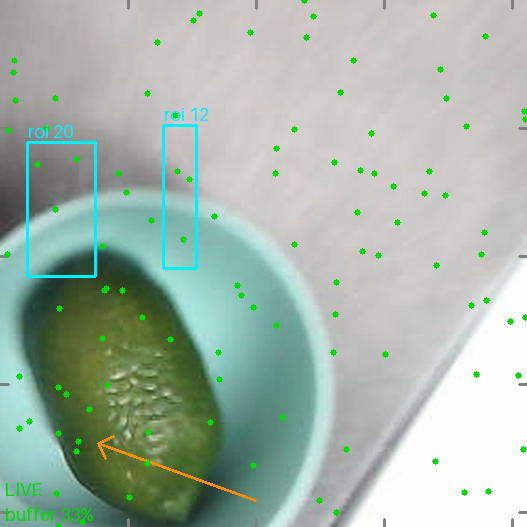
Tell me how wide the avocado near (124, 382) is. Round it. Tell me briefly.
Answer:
Around 5 cm, I'd say.
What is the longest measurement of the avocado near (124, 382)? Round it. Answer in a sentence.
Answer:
I make the avocado near (124, 382) about 9 cm.
